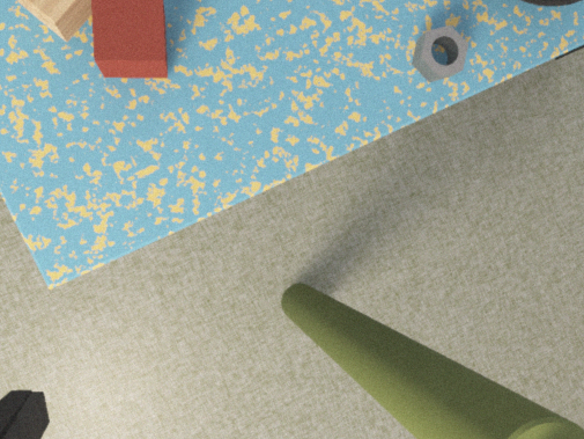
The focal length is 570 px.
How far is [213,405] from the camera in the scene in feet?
4.259

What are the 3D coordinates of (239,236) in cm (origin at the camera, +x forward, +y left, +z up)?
(131.2, 12.1, -4.0)

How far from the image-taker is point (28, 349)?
1.228 metres

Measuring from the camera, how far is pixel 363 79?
0.402m

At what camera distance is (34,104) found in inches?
14.29

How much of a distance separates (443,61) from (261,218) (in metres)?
0.933

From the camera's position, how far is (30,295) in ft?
4.034

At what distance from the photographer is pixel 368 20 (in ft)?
1.323

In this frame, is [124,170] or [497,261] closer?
[124,170]

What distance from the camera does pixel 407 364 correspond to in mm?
602

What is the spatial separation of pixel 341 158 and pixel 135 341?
0.638 metres

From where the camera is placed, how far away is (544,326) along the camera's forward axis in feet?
4.762

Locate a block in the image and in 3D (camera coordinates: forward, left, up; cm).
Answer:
(130, 34), at (33.5, 9.5, 10.8)

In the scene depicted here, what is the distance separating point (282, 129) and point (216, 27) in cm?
8.0

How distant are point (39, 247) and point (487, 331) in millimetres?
1276

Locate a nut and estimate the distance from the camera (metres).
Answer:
[451,49], 0.405 metres

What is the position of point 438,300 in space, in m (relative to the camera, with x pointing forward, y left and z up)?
(1.400, -0.366, -0.202)

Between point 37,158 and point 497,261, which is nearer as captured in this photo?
point 37,158
